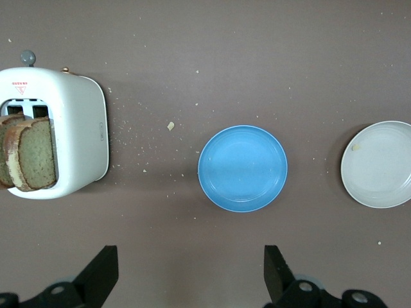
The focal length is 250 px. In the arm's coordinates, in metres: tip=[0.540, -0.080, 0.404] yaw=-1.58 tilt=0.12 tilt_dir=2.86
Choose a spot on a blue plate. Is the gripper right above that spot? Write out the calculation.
Blue plate: at (243, 167)
Where the gripper would land: (208, 148)
Offset right in the image ~ 0.078 m
Offset up in the image ~ -0.047 m
Image right, in the arm's axes = (cos(yaw), sin(yaw)) = (cos(-1.58), sin(-1.58)) = (-0.009, -1.000)
Image up, in the arm's axes = (-sin(yaw), cos(yaw)) = (1.000, -0.009)
Move = offset right * image right + offset up * image up = 0.078 * (-0.009, -1.000) + (-0.047) * (1.000, -0.009) = (-0.048, -0.078) m
New position = tip + move = (0.540, -0.080) + (-0.048, -0.078) = (0.492, -0.158) m
Length of the move = sqrt((-0.048)**2 + (-0.078)**2) = 0.092 m
Lined up (within 0.02 m)? 0.092 >= 0.02, so no
